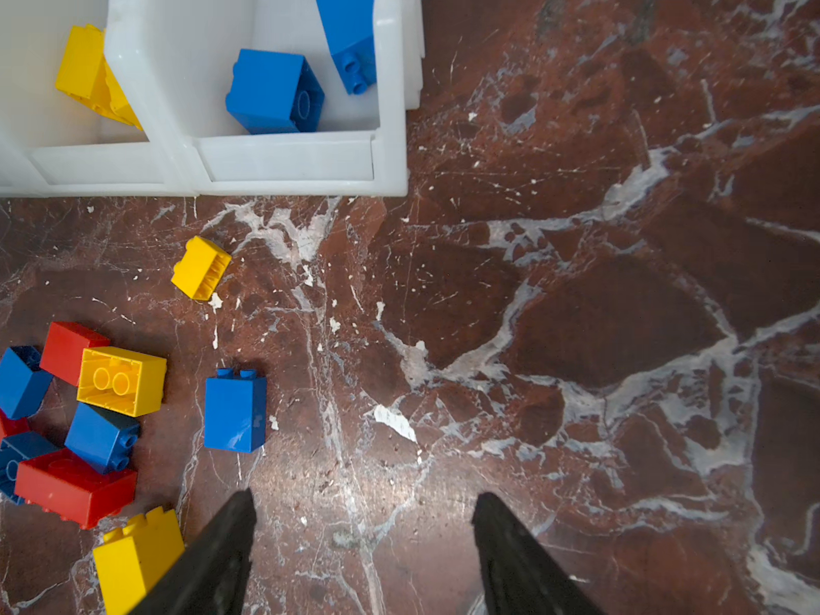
Prompt: With pixel x growing to the right, is the x of the blue lego at (274, 101) minus the x of the blue brick at (103, 432) negative or positive?
Response: positive

Prompt: Seen from the camera, in which direction would pushing the blue lego at (274, 101) sideways first bring it nearer to the blue brick at (103, 432): right or left?
Response: left

Prompt: What sign is the yellow brick at (199, 270)'s horizontal offset from centre if rightward counts as positive, negative or positive?
Response: negative

